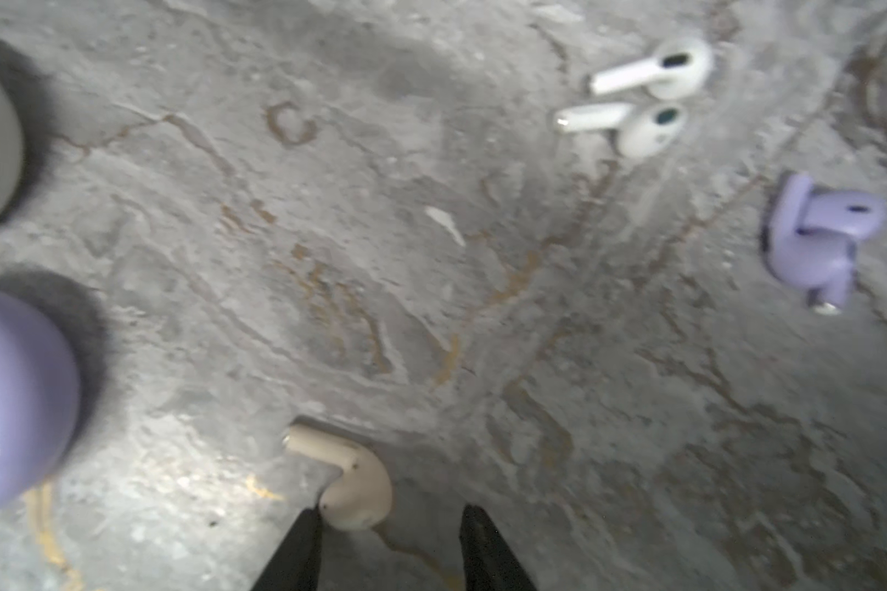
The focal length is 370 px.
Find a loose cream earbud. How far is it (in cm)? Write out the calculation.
Pixel: (348, 489)
Opposite edges: (322, 431), (372, 526)
Span in the image = sqrt((372 - 322)**2 + (526 - 431)**2) = 107 px
Real span ~ 2.8 cm
Distance = focal length * real span / span in the image = 370 * 2.8 / 107 = 9.7 cm
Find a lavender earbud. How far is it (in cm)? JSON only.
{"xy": [822, 238], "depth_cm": 10.0}
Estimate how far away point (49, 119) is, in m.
0.098
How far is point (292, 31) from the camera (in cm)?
10.4
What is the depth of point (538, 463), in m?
0.103
